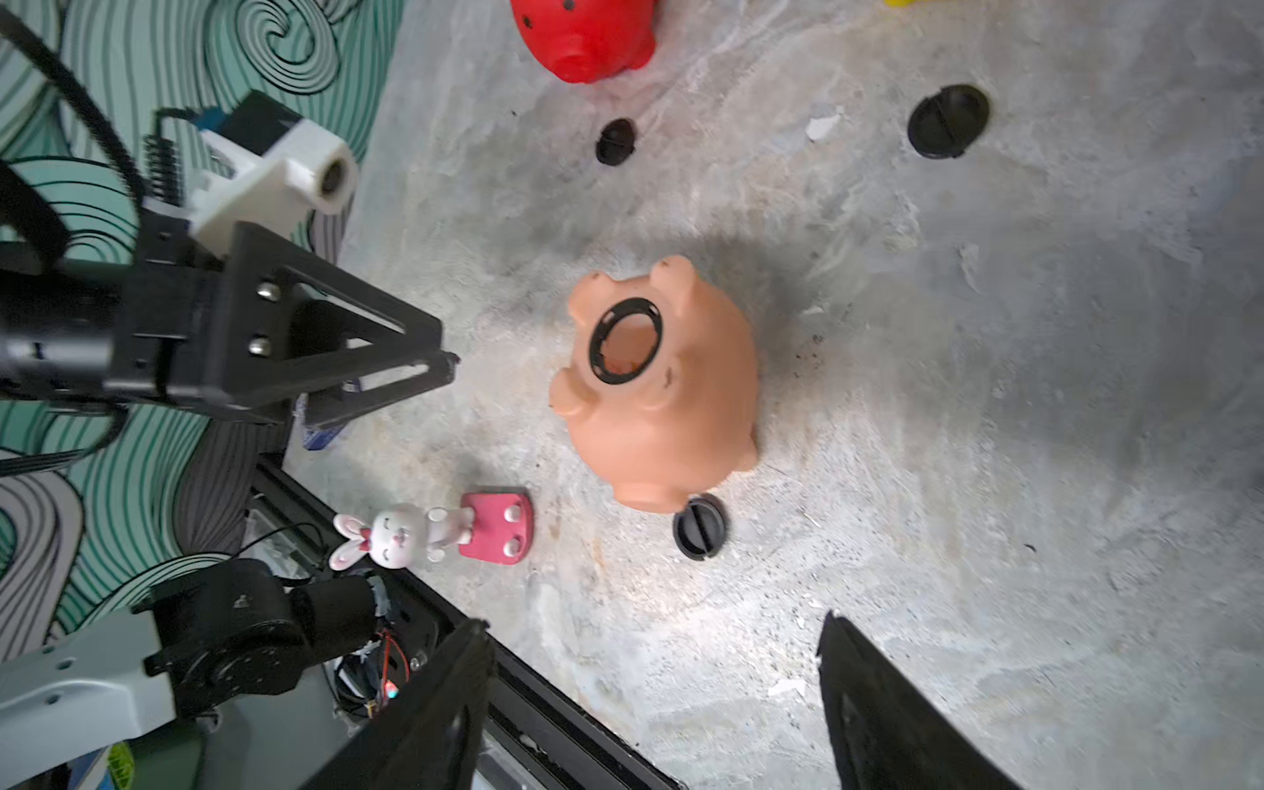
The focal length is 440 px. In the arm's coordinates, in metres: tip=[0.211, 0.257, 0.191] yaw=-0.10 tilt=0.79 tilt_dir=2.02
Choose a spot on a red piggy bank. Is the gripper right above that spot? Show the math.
Red piggy bank: at (590, 39)
Where the gripper would land: (798, 542)
Gap right in the picture ≈ -0.109 m
Gap up in the picture ≈ 0.315 m
Picture right, in the arm's axes = (cos(yaw), sin(yaw)) = (cos(-0.10), sin(-0.10)) = (0.995, -0.100)
Picture up, in the arm's axes = (-sin(yaw), cos(yaw)) = (0.100, 0.995)
Move = gap right · picture right + gap up · picture up = -0.109 · (0.995, -0.100) + 0.315 · (0.100, 0.995) = (-0.077, 0.324) m
Target = tip + move = (0.211, 0.257) + (-0.077, 0.324) = (0.134, 0.581) m
Length of the move = √((-0.077)² + 0.324²) = 0.333 m
Lined up (within 0.02 m)? 0.333 ≥ 0.02, so no
